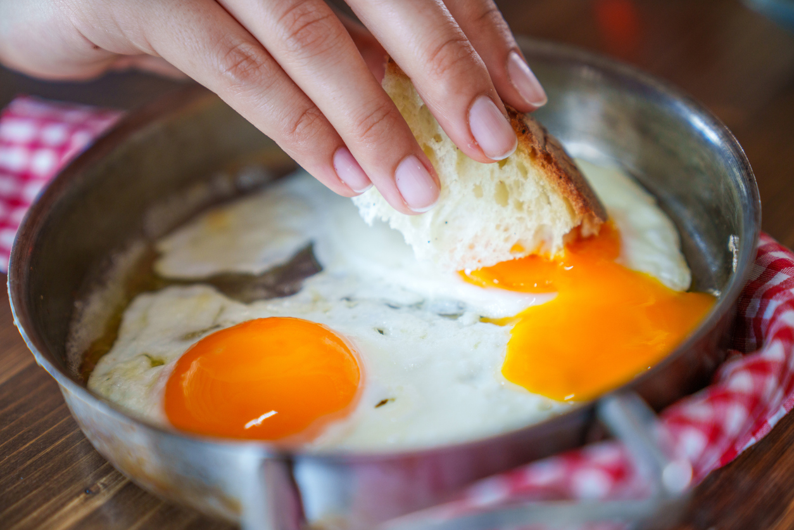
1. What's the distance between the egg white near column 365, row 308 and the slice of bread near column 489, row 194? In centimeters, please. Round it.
roughly 4 cm
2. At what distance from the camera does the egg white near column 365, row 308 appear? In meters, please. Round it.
roughly 0.20 m
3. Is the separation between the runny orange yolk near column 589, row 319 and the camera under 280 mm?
yes
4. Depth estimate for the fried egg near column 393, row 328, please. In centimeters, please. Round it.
roughly 19 cm
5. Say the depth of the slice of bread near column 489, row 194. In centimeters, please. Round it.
roughly 19 cm
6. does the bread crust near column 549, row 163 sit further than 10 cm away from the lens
yes
